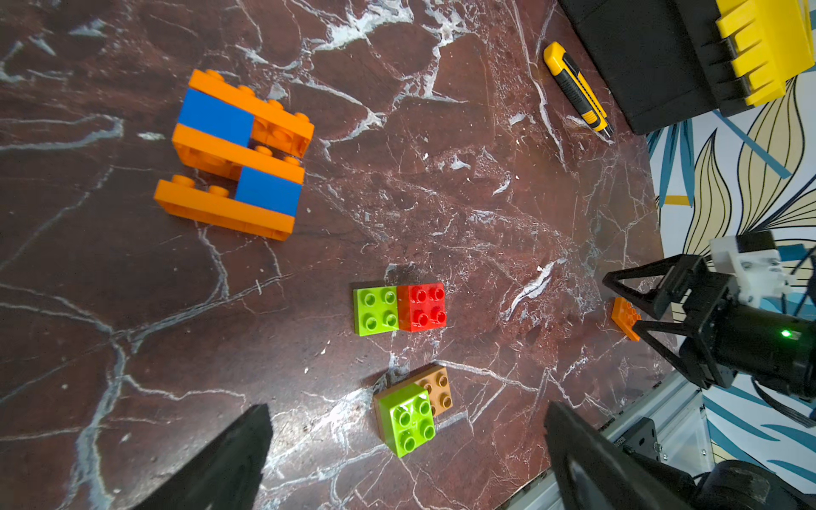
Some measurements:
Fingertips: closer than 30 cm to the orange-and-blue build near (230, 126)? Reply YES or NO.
YES

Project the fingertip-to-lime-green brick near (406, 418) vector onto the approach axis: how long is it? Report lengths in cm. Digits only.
6.4

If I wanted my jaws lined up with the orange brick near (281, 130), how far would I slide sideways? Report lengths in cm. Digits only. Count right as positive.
-7.5

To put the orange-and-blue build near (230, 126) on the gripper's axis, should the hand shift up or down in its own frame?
up

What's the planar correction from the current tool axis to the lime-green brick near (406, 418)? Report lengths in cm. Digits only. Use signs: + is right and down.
(0.0, 9.3)

